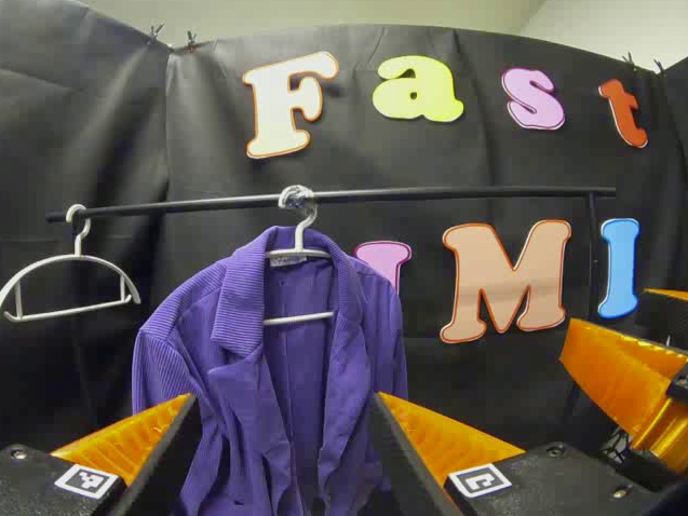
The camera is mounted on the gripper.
From where this photo was taken, how far away is pixel (92, 36)? Tell me briefly.
Answer: 499 millimeters.
What's the extra depth of pixel (351, 109) beyond pixel (9, 266)? Answer in a sentence.
Answer: Pixel (351, 109) is farther by 386 millimeters.
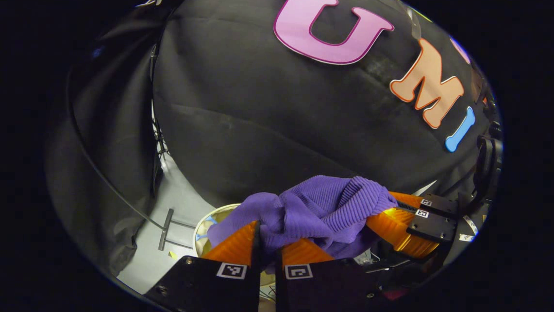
From where this photo was taken, how far away is pixel (367, 55)? Tell me briefly.
Answer: 257 millimeters.
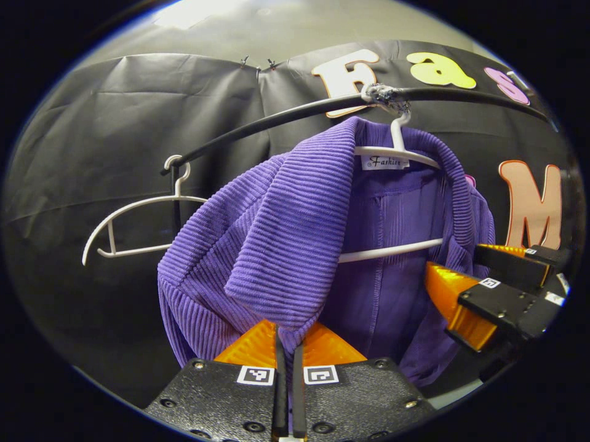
From where this photo was taken, how far away is the black rail at pixel (278, 119)? Tell me briefly.
Answer: 197 millimeters.
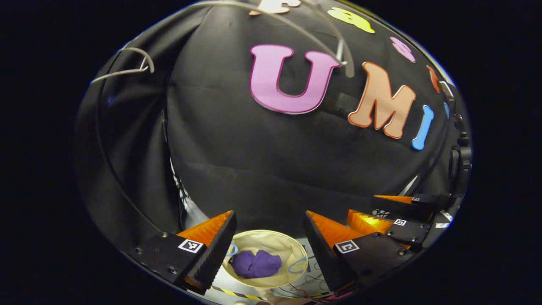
From where this photo was taken, how far away is the round cream laundry hamper at pixel (271, 240)? Tell me briefly.
Answer: 378 millimeters.
